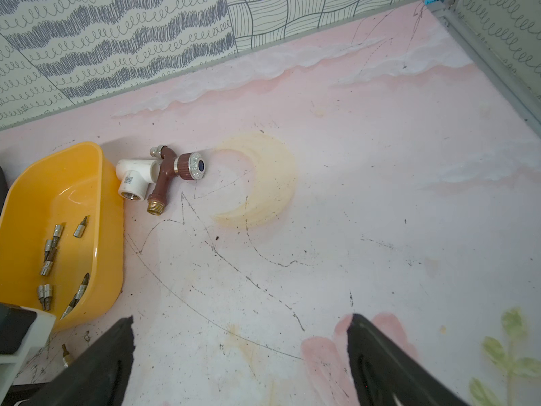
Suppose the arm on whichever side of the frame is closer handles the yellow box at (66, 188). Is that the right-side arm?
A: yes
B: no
B

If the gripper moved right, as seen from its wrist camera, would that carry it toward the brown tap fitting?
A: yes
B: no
B

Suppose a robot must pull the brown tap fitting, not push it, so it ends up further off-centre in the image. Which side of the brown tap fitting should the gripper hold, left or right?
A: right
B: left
B

